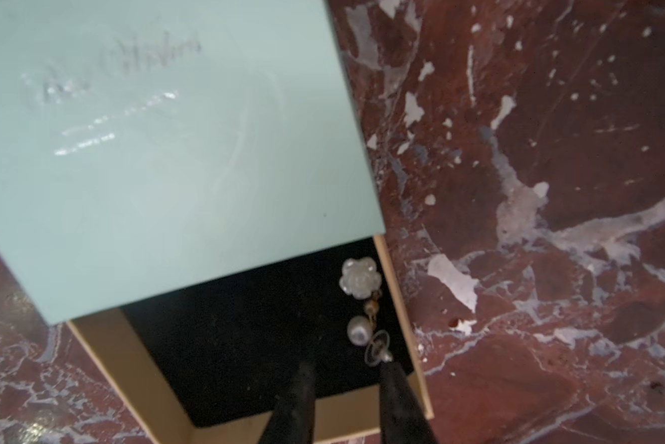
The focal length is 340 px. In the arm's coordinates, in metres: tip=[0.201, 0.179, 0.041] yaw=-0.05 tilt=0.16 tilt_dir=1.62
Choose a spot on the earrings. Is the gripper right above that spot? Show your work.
Earrings: pixel (361, 292)
Going straight down, the gripper lands at: (347, 341)
Error right in the picture ~ 0.004 m
Error up in the picture ~ 0.019 m
Picture right, in the arm's axes = (cos(yaw), sin(yaw)) = (cos(-0.05), sin(-0.05)) = (0.999, -0.050)
Picture up, in the arm's axes = (-sin(yaw), cos(yaw)) = (0.050, 0.999)
Move = error right * picture right + error up * picture up = 0.004 * (0.999, -0.050) + 0.019 * (0.050, 0.999) = (0.005, 0.019) m
Goal = tip + move = (0.201, 0.179) + (0.005, 0.019) = (0.206, 0.198) m
Distance to move = sqrt(0.005**2 + 0.019**2) = 0.01965 m
Lined up (within 0.02 m)? 0.01965 < 0.02, so yes
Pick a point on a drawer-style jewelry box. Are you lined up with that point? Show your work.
Drawer-style jewelry box: pixel (124, 87)
Going straight down, the gripper lands at: (347, 341)
Error right in the picture ~ -0.046 m
Error up in the picture ~ 0.073 m
Picture right, in the arm's axes = (cos(yaw), sin(yaw)) = (cos(-0.05), sin(-0.05)) = (0.999, -0.050)
Picture up, in the arm's axes = (-sin(yaw), cos(yaw)) = (0.050, 0.999)
Move = error right * picture right + error up * picture up = -0.046 * (0.999, -0.050) + 0.073 * (0.050, 0.999) = (-0.042, 0.075) m
Goal = tip + move = (0.201, 0.179) + (-0.042, 0.075) = (0.159, 0.254) m
Distance to move = sqrt((-0.042)**2 + 0.075**2) = 0.086 m
Lined up (within 0.02 m)? 0.086 >= 0.02, so no
